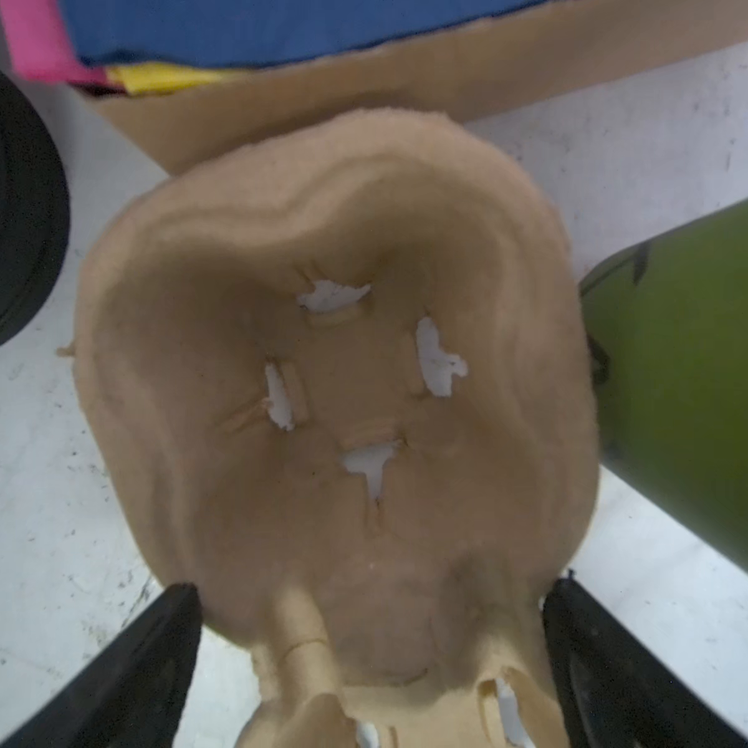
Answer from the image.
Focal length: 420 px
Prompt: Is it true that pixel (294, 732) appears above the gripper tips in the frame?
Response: no

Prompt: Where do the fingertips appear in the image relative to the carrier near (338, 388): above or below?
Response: below

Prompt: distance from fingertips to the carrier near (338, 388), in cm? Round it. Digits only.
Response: 5

